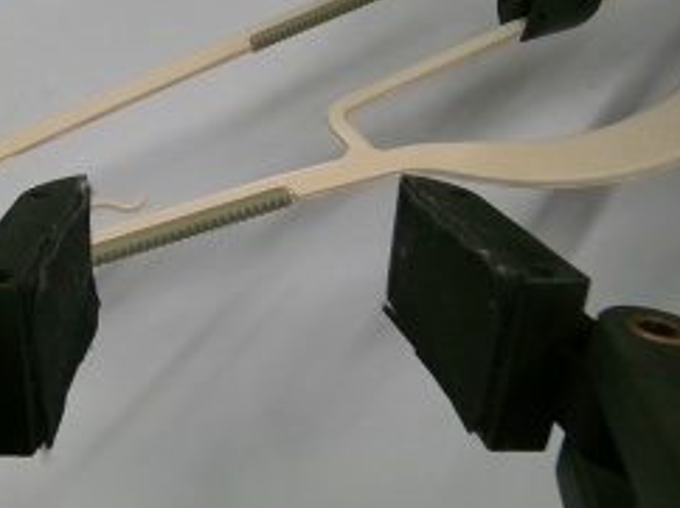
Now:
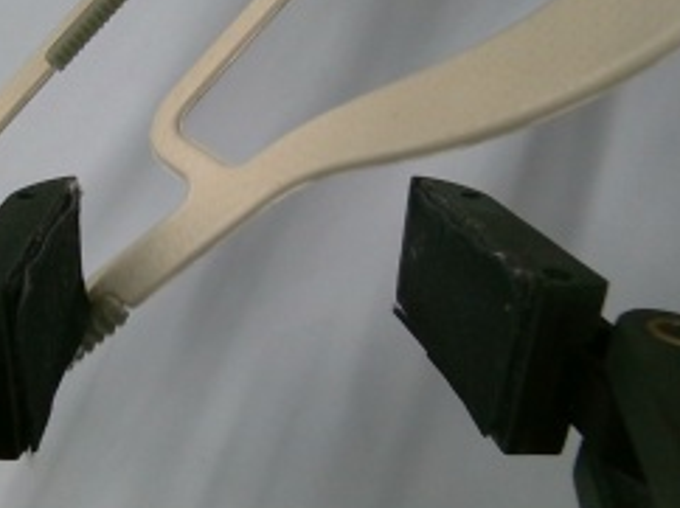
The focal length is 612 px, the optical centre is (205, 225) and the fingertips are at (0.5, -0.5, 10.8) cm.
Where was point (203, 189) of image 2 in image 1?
[354, 155]
